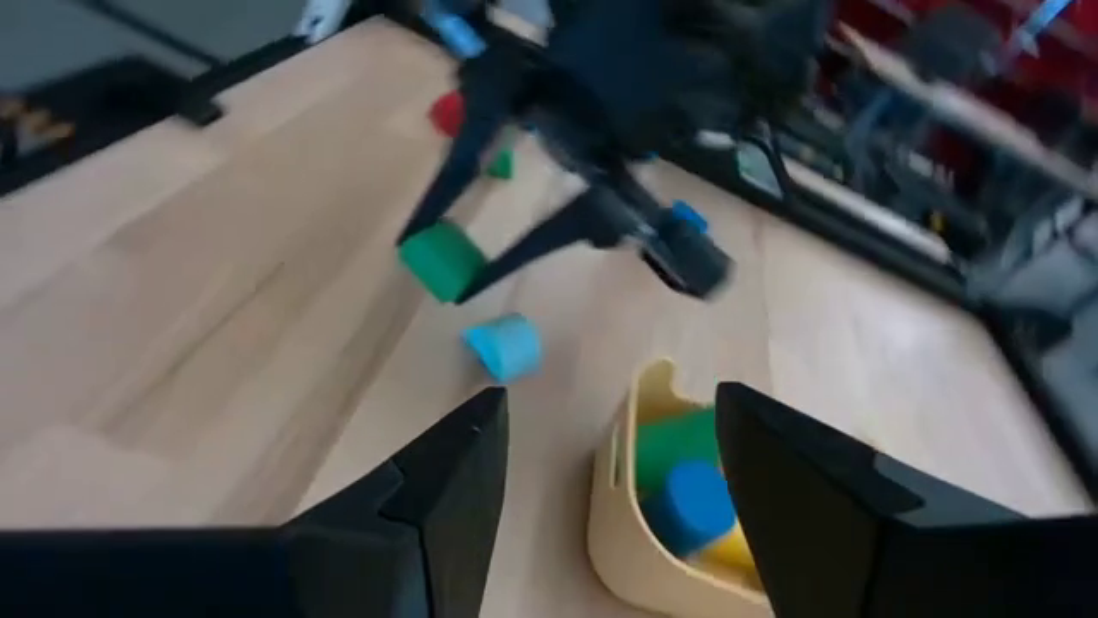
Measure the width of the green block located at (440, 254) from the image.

I'd put it at 1.2 in.

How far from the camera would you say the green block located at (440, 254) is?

I'd say 9.3 in.

